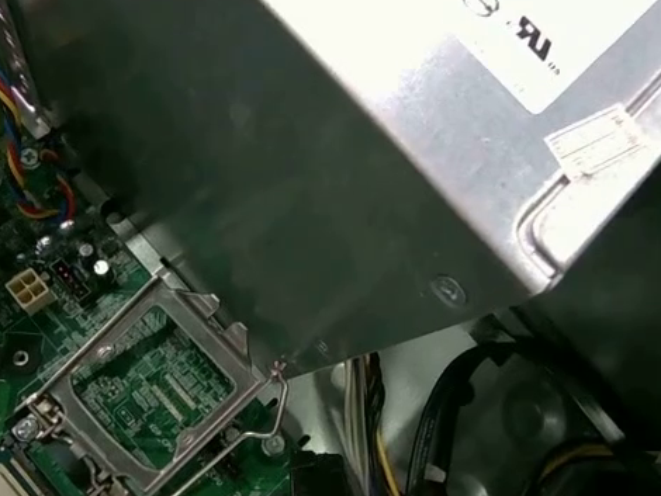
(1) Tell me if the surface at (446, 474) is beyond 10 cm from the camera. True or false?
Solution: true
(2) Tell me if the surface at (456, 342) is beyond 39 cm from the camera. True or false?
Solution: false
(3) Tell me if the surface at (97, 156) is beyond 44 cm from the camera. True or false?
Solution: false
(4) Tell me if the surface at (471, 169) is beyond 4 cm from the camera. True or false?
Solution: true
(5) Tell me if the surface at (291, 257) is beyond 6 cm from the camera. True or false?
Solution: true
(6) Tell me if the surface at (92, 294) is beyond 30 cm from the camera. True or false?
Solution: false
